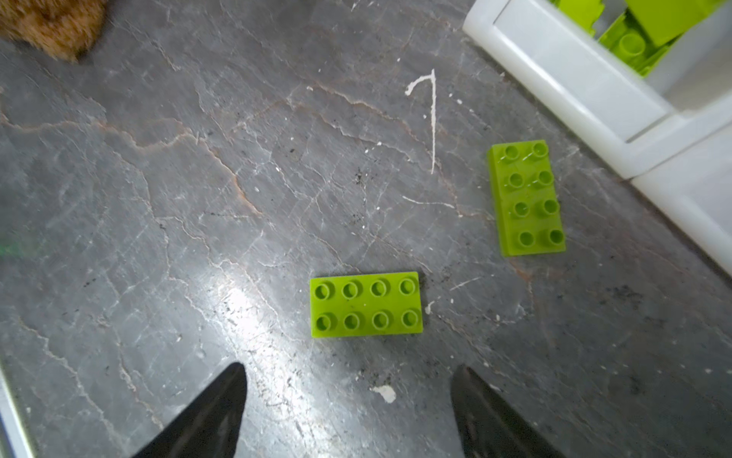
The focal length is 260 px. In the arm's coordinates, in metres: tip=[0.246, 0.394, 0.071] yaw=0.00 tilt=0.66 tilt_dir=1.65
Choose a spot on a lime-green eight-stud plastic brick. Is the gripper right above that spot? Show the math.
Lime-green eight-stud plastic brick: at (359, 306)
Where the gripper would land: (355, 339)
Error right in the picture ~ 0.003 m
Error up in the picture ~ 0.019 m
Picture right, in the arm's axes = (cos(yaw), sin(yaw)) = (cos(0.00), sin(0.00)) = (1.000, 0.000)
Picture up, in the arm's axes = (-sin(yaw), cos(yaw)) = (0.000, 1.000)
Move = error right * picture right + error up * picture up = 0.003 * (1.000, 0.000) + 0.019 * (0.000, 1.000) = (0.003, 0.019) m
Target = tip + move = (0.246, 0.394) + (0.003, 0.019) = (0.249, 0.413) m
Distance to move = sqrt(0.003**2 + 0.019**2) = 0.019 m
Lined up (within 0.02 m)? 0.019 < 0.02, so yes
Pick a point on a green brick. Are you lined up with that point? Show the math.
Green brick: at (522, 177)
Where the gripper would land: (355, 339)
Error right in the picture ~ 0.098 m
Error up in the picture ~ 0.087 m
Picture right, in the arm's axes = (cos(yaw), sin(yaw)) = (cos(0.00), sin(0.00)) = (1.000, 0.000)
Picture up, in the arm's axes = (-sin(yaw), cos(yaw)) = (0.000, 1.000)
Move = error right * picture right + error up * picture up = 0.098 * (1.000, 0.000) + 0.087 * (0.000, 1.000) = (0.098, 0.087) m
Target = tip + move = (0.246, 0.394) + (0.098, 0.087) = (0.344, 0.481) m
Distance to move = sqrt(0.098**2 + 0.087**2) = 0.131 m
Lined up (within 0.02 m)? 0.131 >= 0.02, so no
